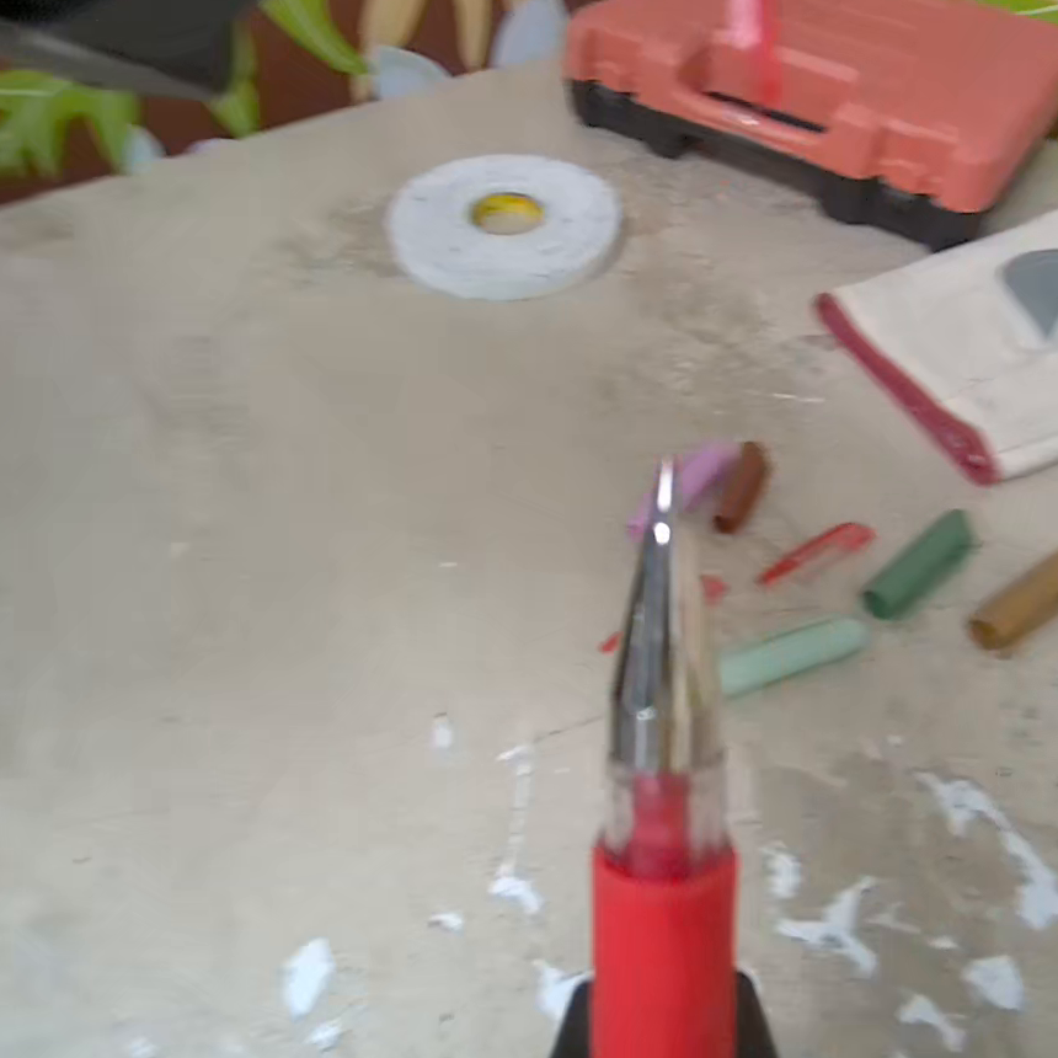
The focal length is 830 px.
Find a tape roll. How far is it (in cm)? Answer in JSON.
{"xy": [540, 201], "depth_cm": 44.9}
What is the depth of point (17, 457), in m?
0.339
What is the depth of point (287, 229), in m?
0.444
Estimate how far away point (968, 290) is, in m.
0.412
